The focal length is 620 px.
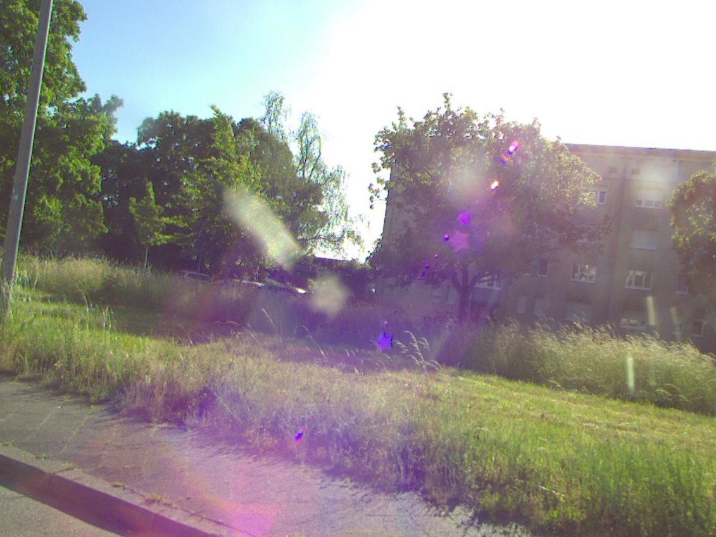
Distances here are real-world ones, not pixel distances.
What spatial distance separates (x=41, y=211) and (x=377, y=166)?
16.6 metres

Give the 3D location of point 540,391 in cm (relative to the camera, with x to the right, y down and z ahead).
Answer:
(336, 216, 1120)

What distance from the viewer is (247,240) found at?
22923 millimetres

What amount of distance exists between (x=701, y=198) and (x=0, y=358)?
68.4 feet

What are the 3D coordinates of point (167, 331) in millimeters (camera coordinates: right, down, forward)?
(-3689, 1189, 12420)

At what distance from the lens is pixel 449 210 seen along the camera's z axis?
97.9 feet

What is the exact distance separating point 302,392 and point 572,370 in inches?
282

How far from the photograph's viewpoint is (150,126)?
5932 centimetres

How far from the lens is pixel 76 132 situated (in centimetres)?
2873

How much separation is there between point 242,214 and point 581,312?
92.2 feet

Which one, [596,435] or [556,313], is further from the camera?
[556,313]

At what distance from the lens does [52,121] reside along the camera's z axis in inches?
1113

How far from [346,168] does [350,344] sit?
3704 centimetres

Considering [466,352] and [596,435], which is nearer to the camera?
[596,435]

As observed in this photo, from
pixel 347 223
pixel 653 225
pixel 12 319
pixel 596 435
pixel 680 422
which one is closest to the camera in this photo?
pixel 596 435

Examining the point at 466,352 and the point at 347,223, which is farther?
the point at 347,223

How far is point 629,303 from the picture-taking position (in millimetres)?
41171

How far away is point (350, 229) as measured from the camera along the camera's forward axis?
50.1 metres

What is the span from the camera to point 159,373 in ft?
22.4

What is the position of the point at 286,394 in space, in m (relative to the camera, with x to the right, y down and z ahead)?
(-0.77, 1.31, 6.80)

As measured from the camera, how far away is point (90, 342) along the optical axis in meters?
7.92

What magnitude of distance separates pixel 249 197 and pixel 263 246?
1810 millimetres

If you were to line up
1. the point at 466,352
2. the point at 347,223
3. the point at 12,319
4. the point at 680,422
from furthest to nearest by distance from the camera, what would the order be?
the point at 347,223
the point at 466,352
the point at 680,422
the point at 12,319
